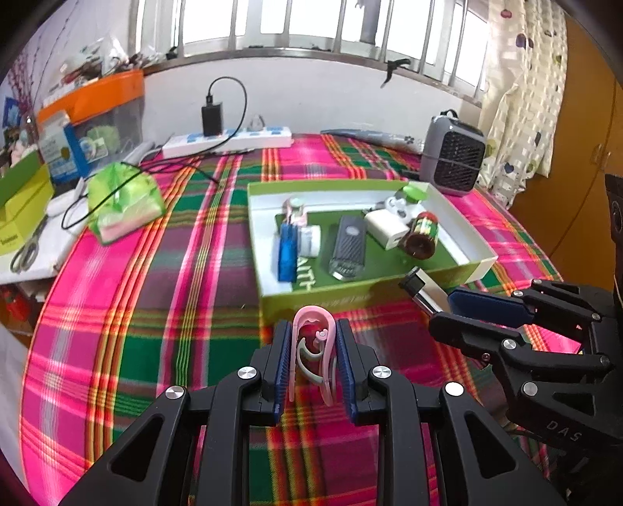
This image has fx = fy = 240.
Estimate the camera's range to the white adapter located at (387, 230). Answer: 225 millimeters
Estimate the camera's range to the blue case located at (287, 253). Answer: 186 millimeters
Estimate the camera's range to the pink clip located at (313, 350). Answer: 119 millimeters
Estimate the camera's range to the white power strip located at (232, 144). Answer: 386 millimeters
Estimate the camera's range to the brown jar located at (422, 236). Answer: 213 millimeters
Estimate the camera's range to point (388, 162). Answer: 425 millimeters
